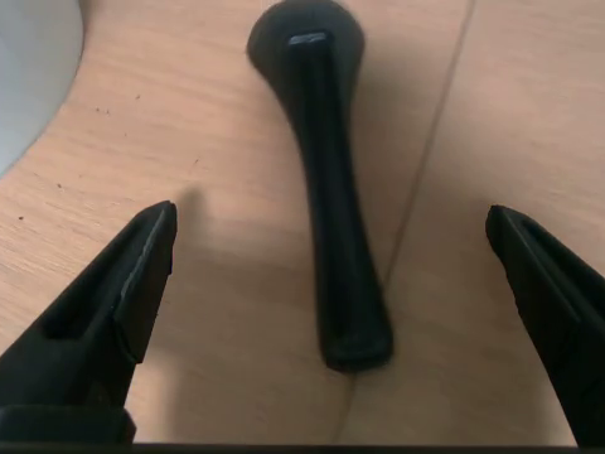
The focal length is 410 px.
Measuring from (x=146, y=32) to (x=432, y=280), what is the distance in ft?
0.531

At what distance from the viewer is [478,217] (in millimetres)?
145

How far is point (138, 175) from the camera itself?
0.533ft

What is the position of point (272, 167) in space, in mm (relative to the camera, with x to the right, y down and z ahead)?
(-11, -23, 158)

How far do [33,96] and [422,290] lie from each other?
0.170 metres

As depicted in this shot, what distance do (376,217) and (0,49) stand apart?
0.152m

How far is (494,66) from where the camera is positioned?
0.168 m

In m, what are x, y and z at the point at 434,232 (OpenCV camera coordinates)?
(0.047, 0.002, 0.146)

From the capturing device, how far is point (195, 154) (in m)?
0.163

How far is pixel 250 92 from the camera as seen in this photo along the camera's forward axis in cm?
17.0

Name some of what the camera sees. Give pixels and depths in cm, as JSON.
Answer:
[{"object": "spoon", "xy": [325, 189], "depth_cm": 14.3}]

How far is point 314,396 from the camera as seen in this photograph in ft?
0.439

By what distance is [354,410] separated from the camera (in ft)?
0.428

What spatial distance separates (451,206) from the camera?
0.148m

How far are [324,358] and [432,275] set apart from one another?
4.6cm
